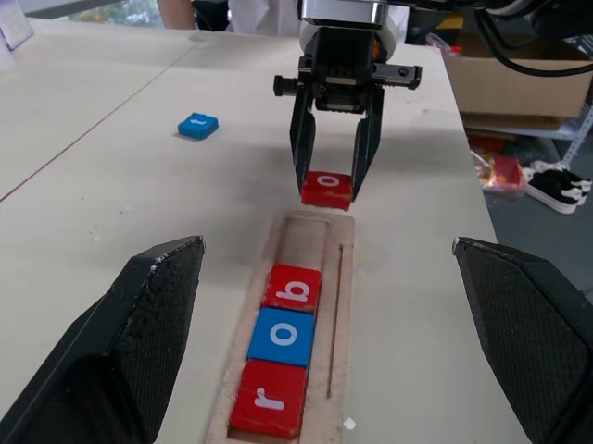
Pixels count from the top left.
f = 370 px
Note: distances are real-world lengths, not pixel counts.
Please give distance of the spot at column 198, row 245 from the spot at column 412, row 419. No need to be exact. About 14 centimeters
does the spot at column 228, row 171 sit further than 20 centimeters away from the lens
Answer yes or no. Yes
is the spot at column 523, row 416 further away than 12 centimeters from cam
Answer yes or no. No
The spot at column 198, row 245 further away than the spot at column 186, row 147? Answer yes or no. No
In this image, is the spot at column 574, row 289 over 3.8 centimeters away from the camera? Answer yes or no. Yes
